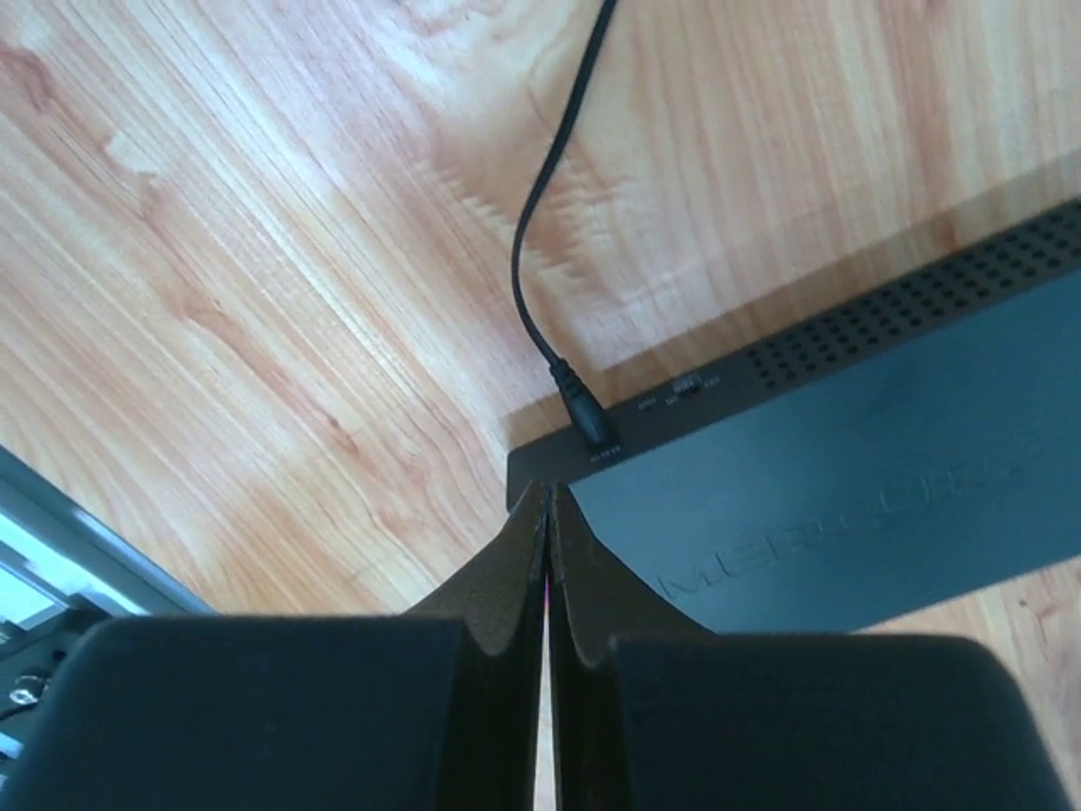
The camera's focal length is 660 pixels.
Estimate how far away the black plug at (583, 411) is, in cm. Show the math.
Real size: about 2.6 cm
Endpoints: (550, 366), (610, 446)
Apparent size = sqrt((610 - 550)^2 + (446 - 366)^2) = 100 px
Depth = focal length * real size / apparent size = 660 * 2.6 / 100 = 17.2 cm
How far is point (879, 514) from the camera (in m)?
0.176
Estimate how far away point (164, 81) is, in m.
0.135
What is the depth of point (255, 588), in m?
0.219
